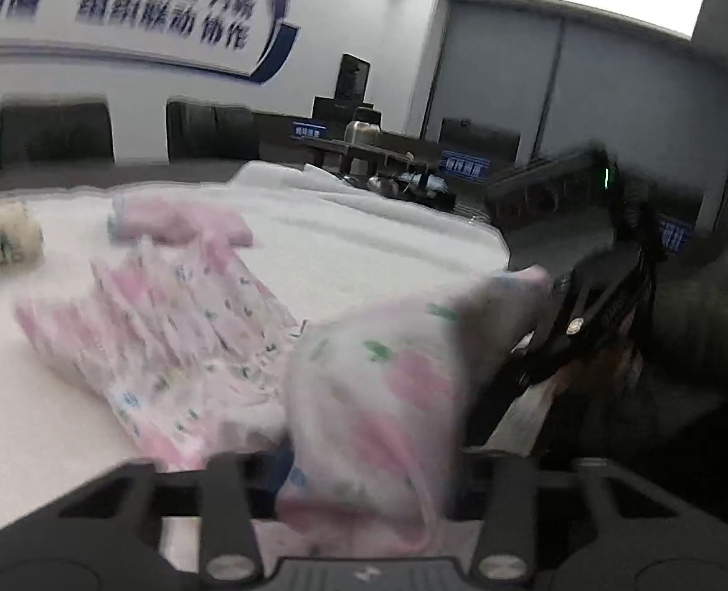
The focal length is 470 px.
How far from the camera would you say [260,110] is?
341.8cm

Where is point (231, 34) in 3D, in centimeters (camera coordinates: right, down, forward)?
(-95.1, -189.6, 288.6)

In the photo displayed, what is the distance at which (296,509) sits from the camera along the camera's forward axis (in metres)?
0.094

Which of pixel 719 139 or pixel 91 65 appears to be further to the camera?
pixel 719 139

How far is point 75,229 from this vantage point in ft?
1.463

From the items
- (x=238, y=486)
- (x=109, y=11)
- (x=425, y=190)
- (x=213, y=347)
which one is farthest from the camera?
(x=109, y=11)

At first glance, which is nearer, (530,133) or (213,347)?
(213,347)

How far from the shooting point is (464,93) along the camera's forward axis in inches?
166.79

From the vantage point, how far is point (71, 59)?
2.022 metres

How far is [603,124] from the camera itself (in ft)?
11.922

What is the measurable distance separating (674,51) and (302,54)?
333.2cm

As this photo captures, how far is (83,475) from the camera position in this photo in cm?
15.7

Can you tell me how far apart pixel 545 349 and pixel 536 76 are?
4.488m

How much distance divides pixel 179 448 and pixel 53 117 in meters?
1.751

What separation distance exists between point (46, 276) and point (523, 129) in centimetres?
440.6

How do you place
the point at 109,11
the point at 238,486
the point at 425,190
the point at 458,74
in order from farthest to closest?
the point at 458,74 > the point at 109,11 > the point at 425,190 > the point at 238,486

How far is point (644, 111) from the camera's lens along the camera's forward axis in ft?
11.148

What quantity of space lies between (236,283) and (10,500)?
0.180 meters

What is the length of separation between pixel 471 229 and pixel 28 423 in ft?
2.394

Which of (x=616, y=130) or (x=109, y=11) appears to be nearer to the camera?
(x=109, y=11)

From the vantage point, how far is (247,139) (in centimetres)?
196.7

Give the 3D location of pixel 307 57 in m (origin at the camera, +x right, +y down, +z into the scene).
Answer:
(-0.482, -2.037, 3.589)

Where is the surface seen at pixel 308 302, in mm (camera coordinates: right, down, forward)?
(-46, 6, 388)
